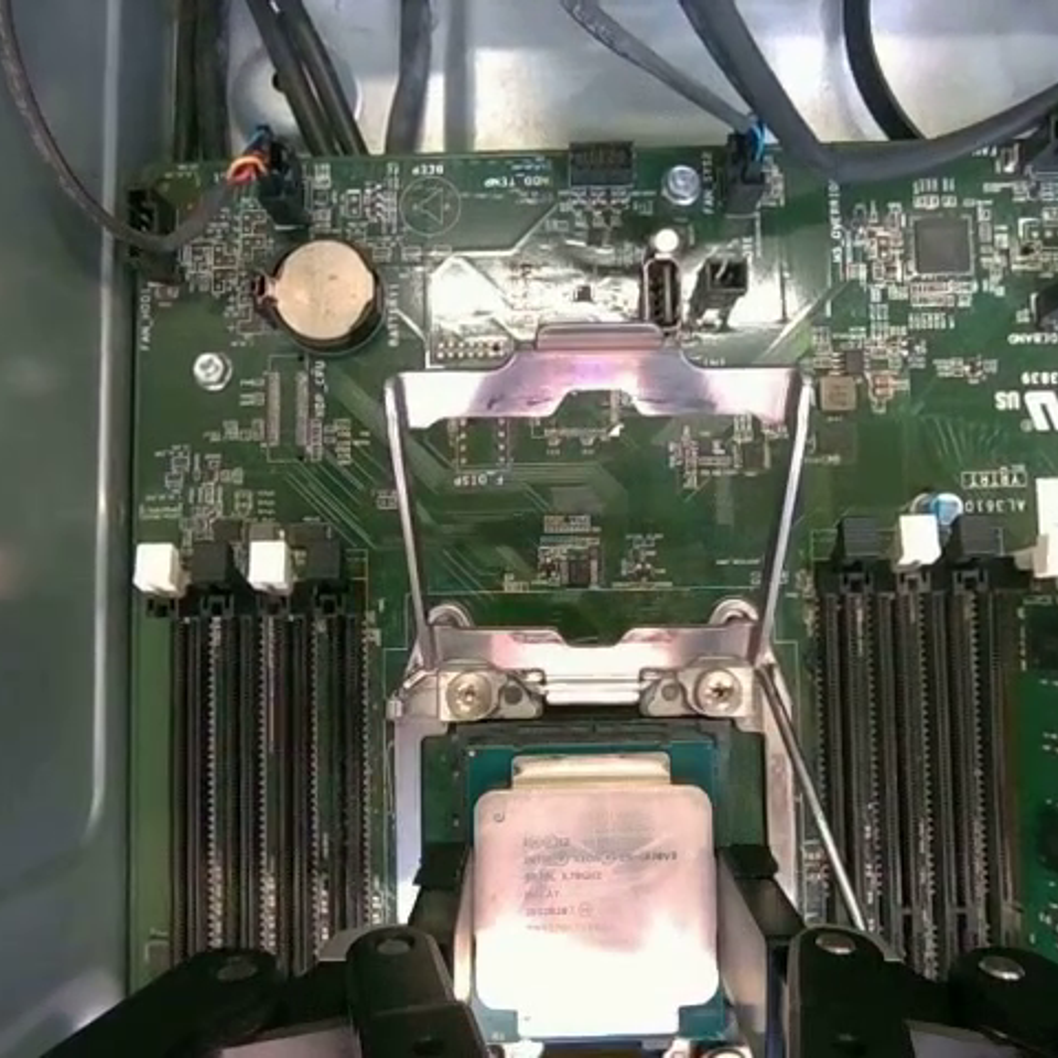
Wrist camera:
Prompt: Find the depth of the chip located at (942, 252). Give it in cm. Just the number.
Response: 17.3

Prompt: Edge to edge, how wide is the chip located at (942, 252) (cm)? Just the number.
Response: 1.1

